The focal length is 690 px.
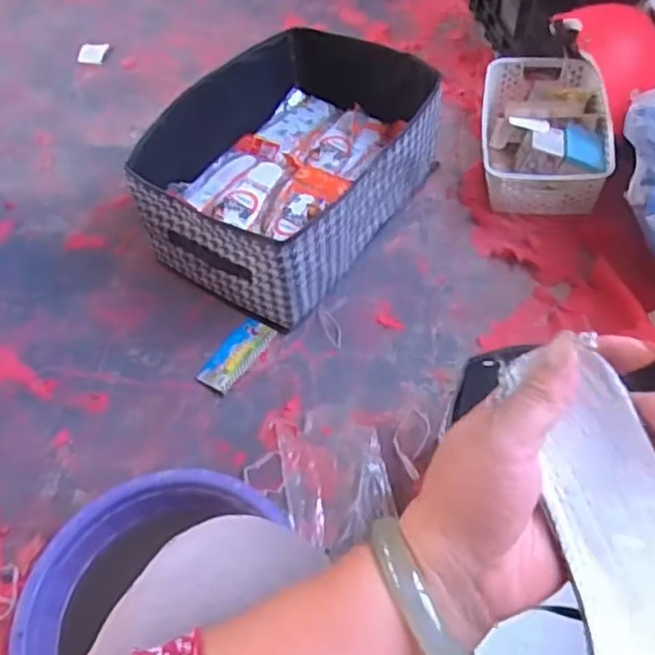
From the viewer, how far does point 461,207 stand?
113.5 cm

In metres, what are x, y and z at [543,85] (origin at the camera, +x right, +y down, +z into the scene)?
(0.385, -0.432, 1.208)

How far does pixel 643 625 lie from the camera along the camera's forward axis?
0.277m

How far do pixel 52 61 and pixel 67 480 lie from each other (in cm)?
98.2

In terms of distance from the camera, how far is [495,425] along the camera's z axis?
0.939ft

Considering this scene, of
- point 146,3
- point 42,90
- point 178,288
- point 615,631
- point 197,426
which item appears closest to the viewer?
point 615,631

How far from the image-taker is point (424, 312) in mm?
1013

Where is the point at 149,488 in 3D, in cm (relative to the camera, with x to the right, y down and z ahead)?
(-20.1, 18.2, 78.3)

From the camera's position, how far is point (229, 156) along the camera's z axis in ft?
3.738

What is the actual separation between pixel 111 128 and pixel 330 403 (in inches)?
28.04

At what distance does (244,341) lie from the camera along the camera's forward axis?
99.5 cm

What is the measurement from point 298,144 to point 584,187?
0.470 metres

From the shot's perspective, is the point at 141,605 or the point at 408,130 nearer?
the point at 141,605

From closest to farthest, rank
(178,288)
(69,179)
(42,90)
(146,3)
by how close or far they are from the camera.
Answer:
(178,288), (69,179), (42,90), (146,3)

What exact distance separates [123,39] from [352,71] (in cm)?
61.8

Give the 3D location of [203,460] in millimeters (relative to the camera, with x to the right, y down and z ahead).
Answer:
(-162, 172, 898)

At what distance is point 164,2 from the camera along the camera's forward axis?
155.1cm

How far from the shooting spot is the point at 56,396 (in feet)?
3.226

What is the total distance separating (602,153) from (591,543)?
0.919 metres

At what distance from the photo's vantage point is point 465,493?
28.2 cm

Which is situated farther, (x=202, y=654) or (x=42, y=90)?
(x=42, y=90)

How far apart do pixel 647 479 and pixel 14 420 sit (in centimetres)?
88.5

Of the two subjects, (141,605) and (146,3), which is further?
(146,3)
